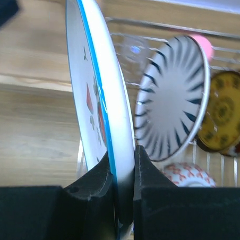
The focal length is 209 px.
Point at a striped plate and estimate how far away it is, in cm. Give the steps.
Location: (175, 108)
Opposite edges: (162, 160), (183, 36)
Size in the image = √((183 - 162)² + (160 - 36)²) = 126 px
Physical size ≈ 19.2 cm
Depth = focal length · physical size / size in the image = 209 · 19.2 / 126 = 31.8 cm
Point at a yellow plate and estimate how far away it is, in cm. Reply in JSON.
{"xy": [225, 112], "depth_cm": 37.2}
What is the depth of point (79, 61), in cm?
22.7
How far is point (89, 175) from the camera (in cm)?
9.2
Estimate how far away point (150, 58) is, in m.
0.395
